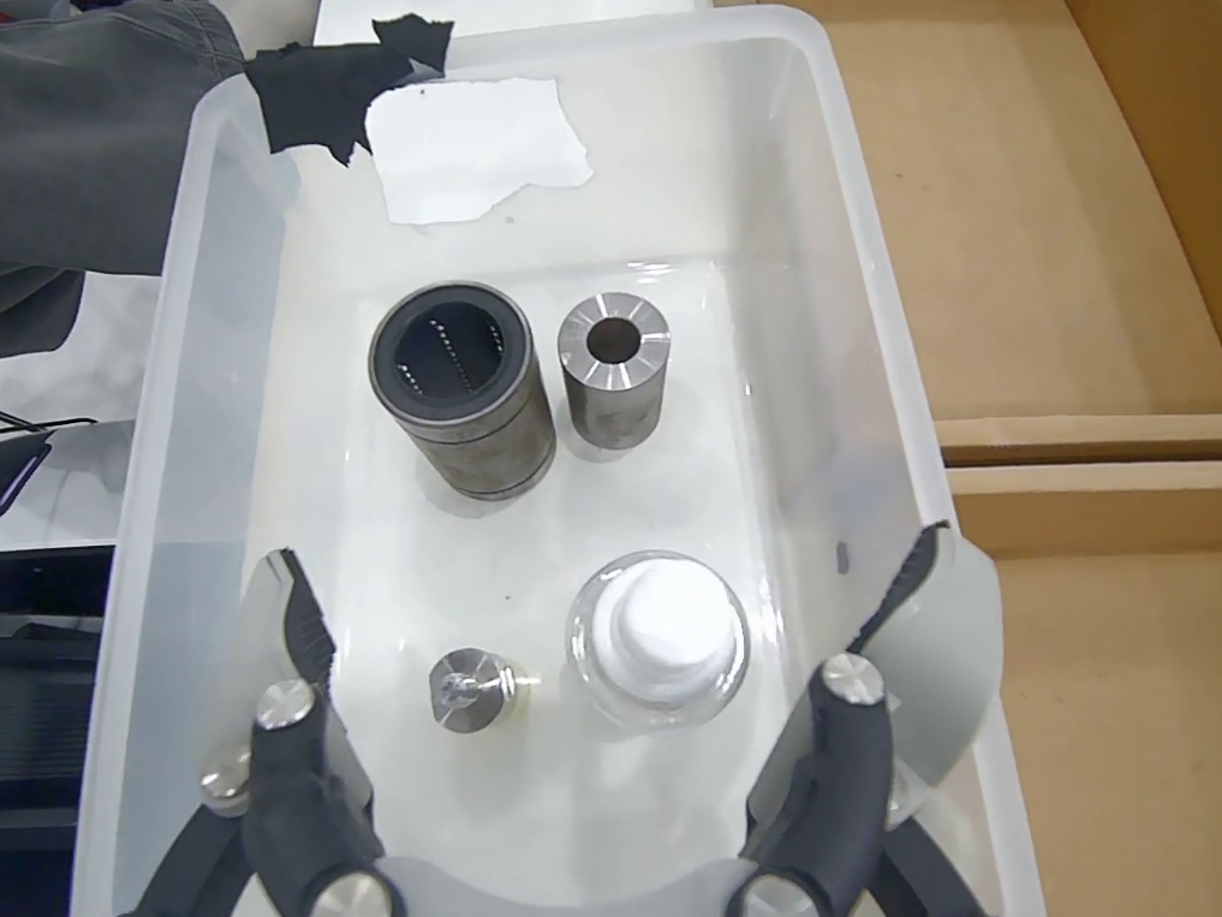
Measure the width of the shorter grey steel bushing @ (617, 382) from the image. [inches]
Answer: 1.3 in
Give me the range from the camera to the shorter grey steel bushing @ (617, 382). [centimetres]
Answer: 18.8 cm
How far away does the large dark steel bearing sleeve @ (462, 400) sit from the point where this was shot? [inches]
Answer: 6.6 in
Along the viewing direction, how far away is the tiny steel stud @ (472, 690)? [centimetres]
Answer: 16.9 cm
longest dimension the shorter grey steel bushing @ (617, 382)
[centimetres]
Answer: 5.9 cm
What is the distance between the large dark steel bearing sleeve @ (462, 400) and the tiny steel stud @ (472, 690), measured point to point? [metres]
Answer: 0.085 m
